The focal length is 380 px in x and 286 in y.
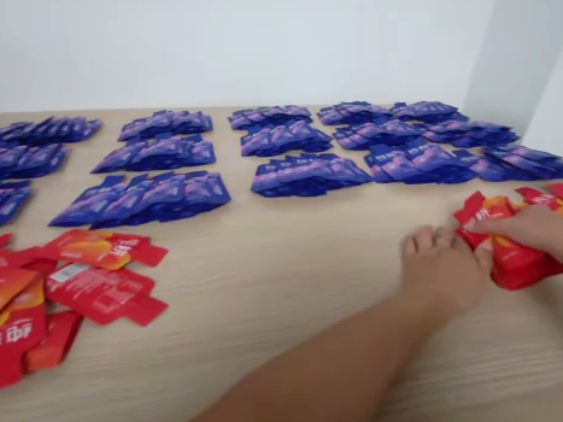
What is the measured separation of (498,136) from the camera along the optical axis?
733mm

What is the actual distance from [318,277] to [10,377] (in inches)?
10.60

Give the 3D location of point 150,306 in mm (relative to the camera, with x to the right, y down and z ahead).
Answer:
(-125, 114, 420)

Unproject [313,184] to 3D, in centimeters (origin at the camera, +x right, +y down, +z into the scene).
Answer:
(4.9, -5.4, 57.3)

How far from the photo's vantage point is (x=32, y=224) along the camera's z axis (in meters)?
0.53

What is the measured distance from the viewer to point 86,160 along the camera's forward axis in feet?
2.24

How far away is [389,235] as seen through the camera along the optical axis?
1.655 ft

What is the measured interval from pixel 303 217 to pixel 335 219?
0.04 meters

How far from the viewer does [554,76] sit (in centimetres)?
77.1

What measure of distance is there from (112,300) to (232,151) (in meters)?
0.40

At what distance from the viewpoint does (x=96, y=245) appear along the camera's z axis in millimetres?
480

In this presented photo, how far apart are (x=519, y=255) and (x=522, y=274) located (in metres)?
0.03

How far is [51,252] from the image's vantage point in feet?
1.56

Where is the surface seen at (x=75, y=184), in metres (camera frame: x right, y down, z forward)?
(-0.323, -0.059, 0.619)

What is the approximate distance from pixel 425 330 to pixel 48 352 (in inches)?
12.02

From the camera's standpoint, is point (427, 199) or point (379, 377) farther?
point (427, 199)

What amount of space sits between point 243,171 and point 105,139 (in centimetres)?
33.4

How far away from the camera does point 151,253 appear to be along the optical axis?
0.48m

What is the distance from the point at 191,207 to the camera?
0.52 metres
